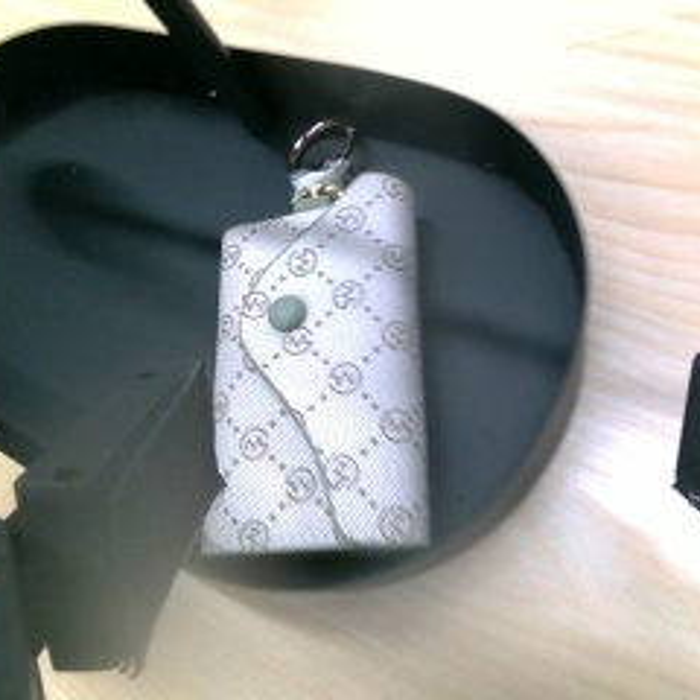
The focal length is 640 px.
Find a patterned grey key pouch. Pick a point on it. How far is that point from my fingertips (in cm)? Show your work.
Where the fingertips would meet: at (440, 386), depth: about 11.2 cm
Patterned grey key pouch: at (336, 363), depth: about 16.9 cm
Forward = object depth - fingertip depth = 16.9 - 11.2 = 5.7 cm
Right of the fingertips: about -2.3 cm
Down from the fingertips: about -0.3 cm
Total distance = sqrt(forward^2 + right^2 + down^2) = sqrt(5.7^2 + (-2.3)^2 + (-0.3)^2) = 6.2 cm
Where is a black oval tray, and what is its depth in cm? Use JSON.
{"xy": [532, 263], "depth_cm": 18.9}
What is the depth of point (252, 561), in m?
0.169
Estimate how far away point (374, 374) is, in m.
0.166
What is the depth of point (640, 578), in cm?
15.3
